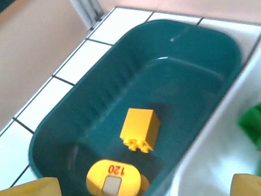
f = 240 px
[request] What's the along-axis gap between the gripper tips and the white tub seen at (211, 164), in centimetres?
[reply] Roughly 11.7 centimetres.
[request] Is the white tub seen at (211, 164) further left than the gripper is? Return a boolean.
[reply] False
